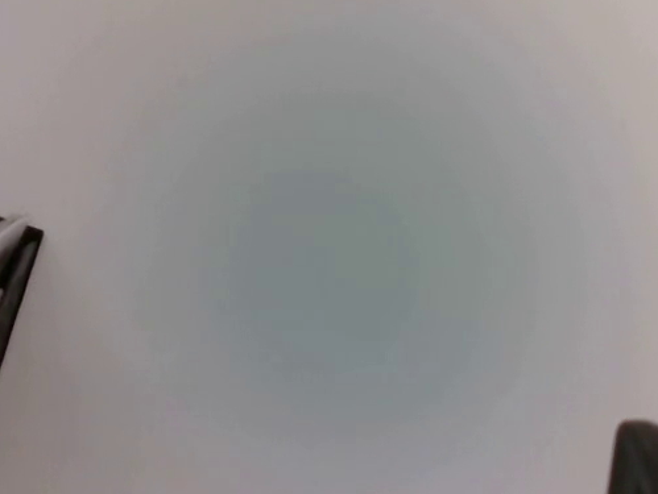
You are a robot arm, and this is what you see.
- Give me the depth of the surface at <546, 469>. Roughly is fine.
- About 0.56 m.
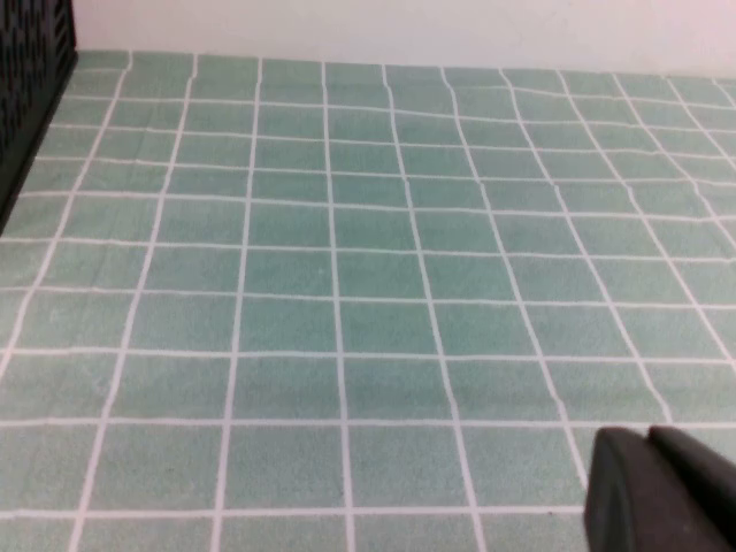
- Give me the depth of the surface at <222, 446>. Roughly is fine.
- About 0.26 m.
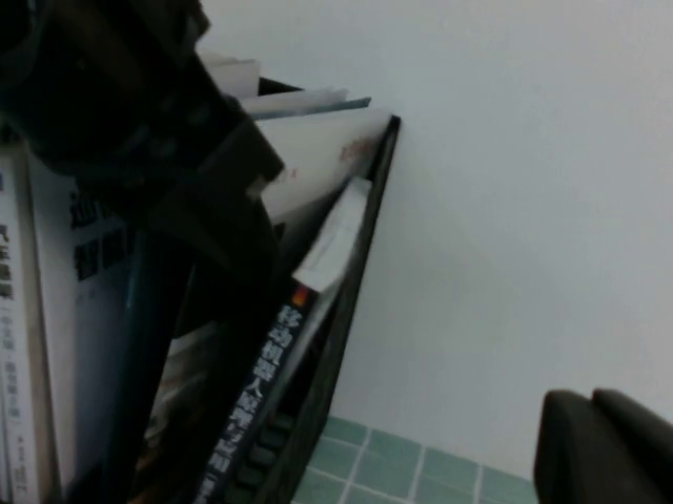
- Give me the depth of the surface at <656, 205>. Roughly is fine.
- About 0.39 m.
